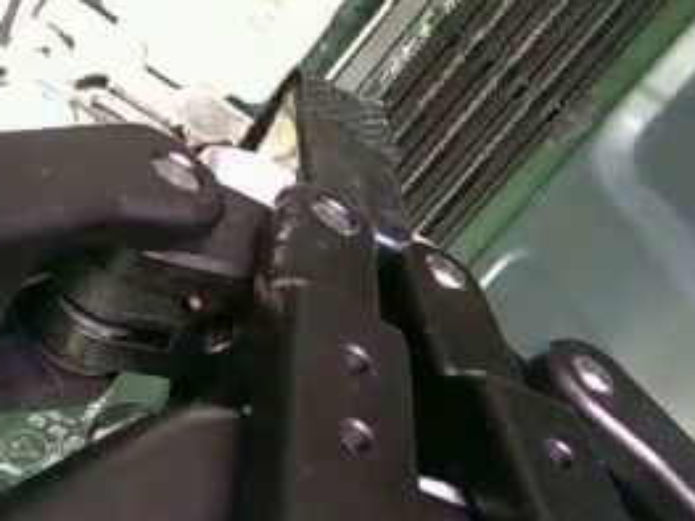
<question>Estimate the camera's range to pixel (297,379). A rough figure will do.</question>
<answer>About 90 mm.</answer>
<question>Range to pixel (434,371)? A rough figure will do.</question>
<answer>About 115 mm.</answer>
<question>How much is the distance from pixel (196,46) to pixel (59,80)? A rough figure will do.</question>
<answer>About 31 mm.</answer>
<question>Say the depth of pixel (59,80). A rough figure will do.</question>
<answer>About 222 mm.</answer>
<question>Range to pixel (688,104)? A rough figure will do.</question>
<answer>About 240 mm.</answer>
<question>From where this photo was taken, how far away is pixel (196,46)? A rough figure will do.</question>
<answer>About 220 mm.</answer>
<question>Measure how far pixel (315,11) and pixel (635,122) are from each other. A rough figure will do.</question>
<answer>About 82 mm.</answer>
